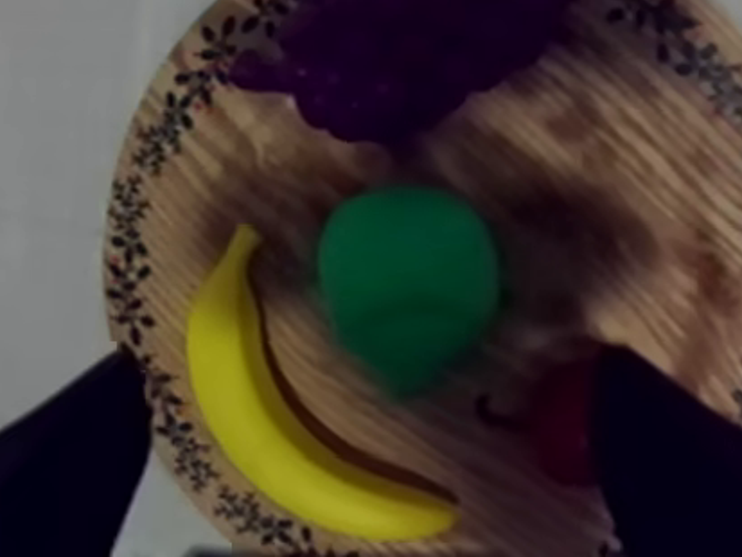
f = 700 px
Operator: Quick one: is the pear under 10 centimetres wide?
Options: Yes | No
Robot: Yes
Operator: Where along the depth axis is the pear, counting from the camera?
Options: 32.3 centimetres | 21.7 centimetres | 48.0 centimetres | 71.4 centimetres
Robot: 21.7 centimetres
